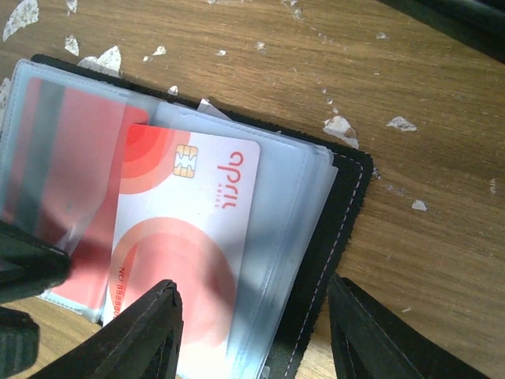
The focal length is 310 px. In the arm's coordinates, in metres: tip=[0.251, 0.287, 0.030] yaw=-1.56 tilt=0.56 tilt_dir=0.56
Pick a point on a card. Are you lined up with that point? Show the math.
Card: at (186, 189)
Where the gripper would land: (262, 289)
Offset right in the picture ≈ -0.027 m
Offset up in the picture ≈ 0.033 m
Picture right, in the arm's axes = (cos(yaw), sin(yaw)) = (cos(-1.56), sin(-1.56)) = (0.011, -1.000)
Picture up, in the arm's axes = (-sin(yaw), cos(yaw)) = (1.000, 0.011)
Move = offset right × picture right + offset up × picture up = -0.027 × (0.011, -1.000) + 0.033 × (1.000, 0.011) = (0.033, 0.027) m
New position = tip + move = (0.251, 0.287) + (0.033, 0.027) = (0.284, 0.314) m
Length of the move = √(0.033² + 0.027²) = 0.043 m
Lined up (within 0.02 m)? 0.043 ≥ 0.02, so no
